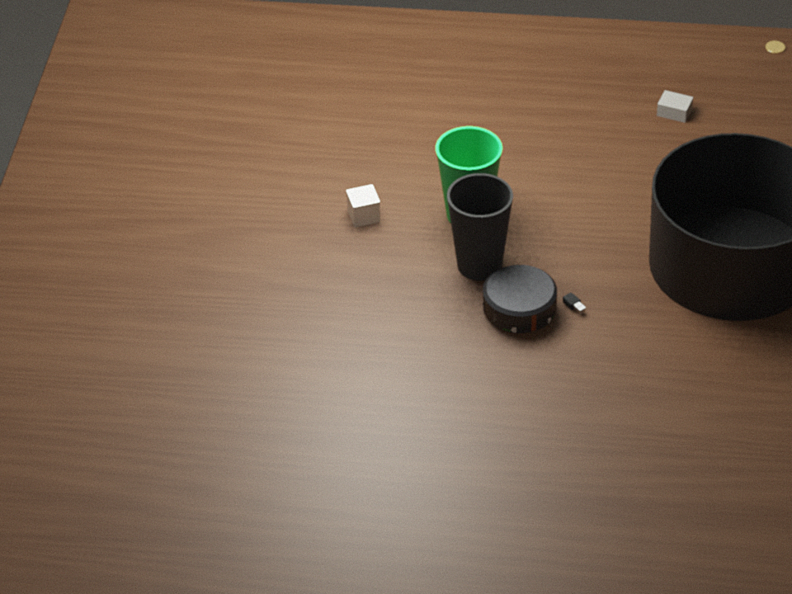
**Give me the depth of the block at <675, 106>.**
9.0 feet

**If you measured straight from the can at <520, 299> to the plug at <573, 303> with a ruler, what would you get?**
0.2 feet

**distance the block at <675, 106> and the cup at <479, 223>**
1.3 feet

**Tell me how far into the scene the surface at <466, 218> sits, measured from the camera.**
8.1 feet

**the camera and the cup at <479, 223> less than 3 feet apart?**
No

**what depth is the surface at <501, 209> at**
8.1 feet

**What is the direct line distance between the surface at <501, 209> and the surface at <67, 329>?**
1.7 feet

**Say the depth of the can at <520, 299>.**
8.1 feet

